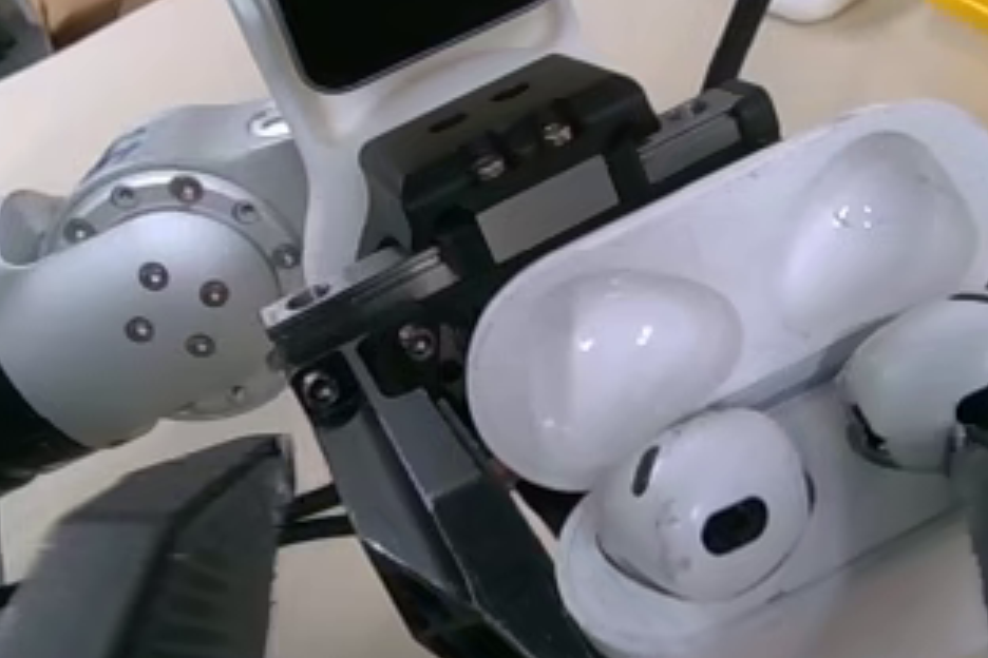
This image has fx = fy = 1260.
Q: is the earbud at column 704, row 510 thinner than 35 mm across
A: yes
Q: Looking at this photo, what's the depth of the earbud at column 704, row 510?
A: 10.7 cm
